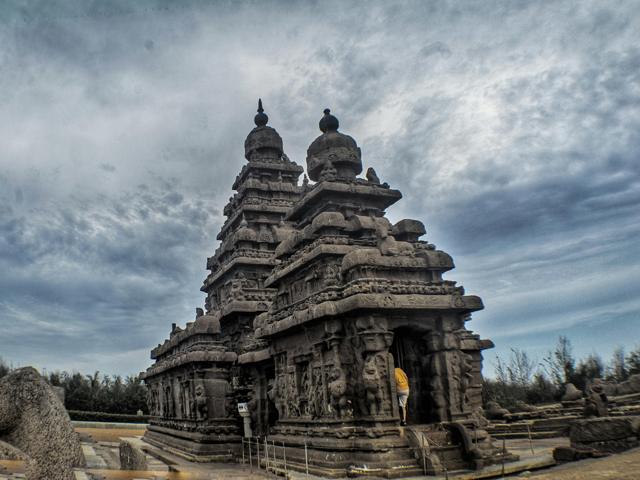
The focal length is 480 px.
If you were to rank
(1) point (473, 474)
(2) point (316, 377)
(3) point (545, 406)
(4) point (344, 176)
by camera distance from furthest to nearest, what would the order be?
(3) point (545, 406)
(4) point (344, 176)
(2) point (316, 377)
(1) point (473, 474)

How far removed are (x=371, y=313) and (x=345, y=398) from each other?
208 cm

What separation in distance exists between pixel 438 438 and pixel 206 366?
33.9 feet

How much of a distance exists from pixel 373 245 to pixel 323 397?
16.4 ft

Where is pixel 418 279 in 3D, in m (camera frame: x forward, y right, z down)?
(12.91, 2.62, 1.06)

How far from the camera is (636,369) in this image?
2986 cm

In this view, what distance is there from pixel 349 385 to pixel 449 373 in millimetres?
2525

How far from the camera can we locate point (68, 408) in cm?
3819

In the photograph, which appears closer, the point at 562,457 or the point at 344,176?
the point at 562,457

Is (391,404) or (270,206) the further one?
(270,206)

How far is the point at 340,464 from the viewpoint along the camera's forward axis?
1083 centimetres

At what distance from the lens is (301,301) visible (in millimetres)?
13674

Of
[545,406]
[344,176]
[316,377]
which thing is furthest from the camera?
[545,406]

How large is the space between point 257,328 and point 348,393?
198 inches

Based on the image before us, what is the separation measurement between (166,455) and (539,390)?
85.8ft

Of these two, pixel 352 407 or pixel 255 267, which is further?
pixel 255 267

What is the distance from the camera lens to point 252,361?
17080 mm

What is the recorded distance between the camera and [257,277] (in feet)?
79.8

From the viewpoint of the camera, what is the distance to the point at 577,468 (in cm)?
891

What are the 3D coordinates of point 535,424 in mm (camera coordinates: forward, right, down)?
(18574, 8211, 7053)

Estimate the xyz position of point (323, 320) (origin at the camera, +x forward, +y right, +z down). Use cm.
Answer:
(1217, 9, 203)

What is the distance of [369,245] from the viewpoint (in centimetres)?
1488

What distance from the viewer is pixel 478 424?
1195 cm
